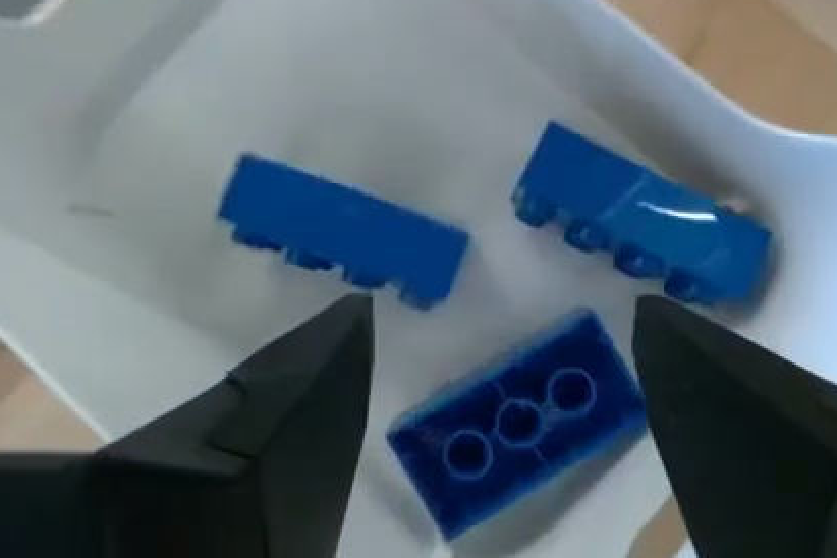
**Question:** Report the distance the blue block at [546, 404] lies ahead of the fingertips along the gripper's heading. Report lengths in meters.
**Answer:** 0.045 m

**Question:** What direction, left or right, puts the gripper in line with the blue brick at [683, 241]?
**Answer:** right

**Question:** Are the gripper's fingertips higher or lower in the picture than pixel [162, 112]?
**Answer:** lower

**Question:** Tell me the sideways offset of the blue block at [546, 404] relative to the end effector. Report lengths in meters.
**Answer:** right by 0.013 m

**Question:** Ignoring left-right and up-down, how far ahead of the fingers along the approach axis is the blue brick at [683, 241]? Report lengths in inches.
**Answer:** 2.3 in

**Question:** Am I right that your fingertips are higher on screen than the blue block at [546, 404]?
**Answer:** yes

